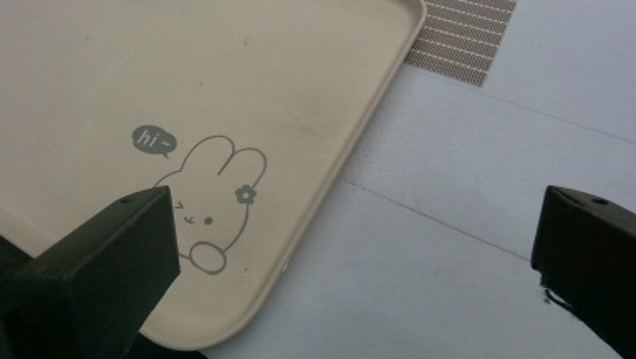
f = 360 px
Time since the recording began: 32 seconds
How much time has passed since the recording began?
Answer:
32 seconds have passed since the recording began.
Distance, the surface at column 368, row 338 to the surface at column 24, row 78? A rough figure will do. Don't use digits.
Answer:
twenty-nine centimetres
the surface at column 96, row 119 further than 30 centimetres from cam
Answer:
no
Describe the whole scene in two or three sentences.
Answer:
A tray with rounded corners and a winking cartoon rabbit saying "hi~" lies on a pale surface crossed by thin lines. A patterned, woven-looking patch shows near the top, just beyond the tray's edge. Two dark gripper fingers reach in from the lower left and right.
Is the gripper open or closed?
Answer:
It is open.
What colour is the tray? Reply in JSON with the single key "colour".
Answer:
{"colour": "beige"}
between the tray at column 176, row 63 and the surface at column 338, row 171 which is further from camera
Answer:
the tray at column 176, row 63
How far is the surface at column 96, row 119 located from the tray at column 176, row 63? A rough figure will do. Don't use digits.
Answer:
six centimetres
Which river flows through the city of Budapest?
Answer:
The Danube flows through Budapest.
